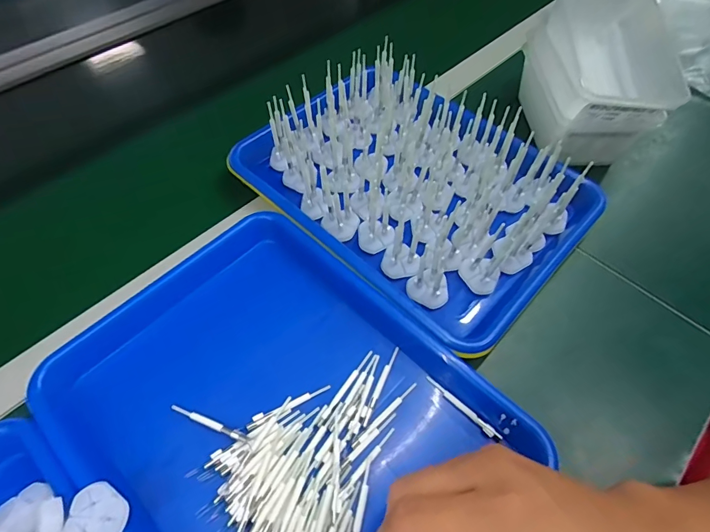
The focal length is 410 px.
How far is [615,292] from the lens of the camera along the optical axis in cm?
39.7

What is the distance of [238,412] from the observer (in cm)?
34.3

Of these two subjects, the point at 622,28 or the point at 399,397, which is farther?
the point at 622,28

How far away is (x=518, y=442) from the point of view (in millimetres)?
302

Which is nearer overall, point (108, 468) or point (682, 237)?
point (108, 468)

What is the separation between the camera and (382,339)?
352 millimetres

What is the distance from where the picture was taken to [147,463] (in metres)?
0.301

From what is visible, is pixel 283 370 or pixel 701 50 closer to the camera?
pixel 283 370

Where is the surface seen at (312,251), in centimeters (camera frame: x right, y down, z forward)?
(-3.9, -1.3, 37.8)

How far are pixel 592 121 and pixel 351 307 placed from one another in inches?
11.84

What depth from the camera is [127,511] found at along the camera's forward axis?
259mm

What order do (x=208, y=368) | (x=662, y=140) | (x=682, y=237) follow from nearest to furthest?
1. (x=208, y=368)
2. (x=682, y=237)
3. (x=662, y=140)

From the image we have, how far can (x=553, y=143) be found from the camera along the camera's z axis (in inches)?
14.90

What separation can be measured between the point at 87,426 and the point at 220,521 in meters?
0.124

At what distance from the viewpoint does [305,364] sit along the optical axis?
36.2 cm

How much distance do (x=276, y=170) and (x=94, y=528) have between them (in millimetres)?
340

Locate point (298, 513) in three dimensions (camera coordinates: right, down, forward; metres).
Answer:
(-0.039, 0.168, 0.277)

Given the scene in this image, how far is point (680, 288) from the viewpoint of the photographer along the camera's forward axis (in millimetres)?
439

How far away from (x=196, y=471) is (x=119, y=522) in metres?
0.056

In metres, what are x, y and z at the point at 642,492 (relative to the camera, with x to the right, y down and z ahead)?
(0.162, 0.128, 0.230)

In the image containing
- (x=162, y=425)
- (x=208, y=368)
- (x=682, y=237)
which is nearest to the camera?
(x=162, y=425)

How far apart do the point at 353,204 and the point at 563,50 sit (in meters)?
0.251

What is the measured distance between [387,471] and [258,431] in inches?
3.94
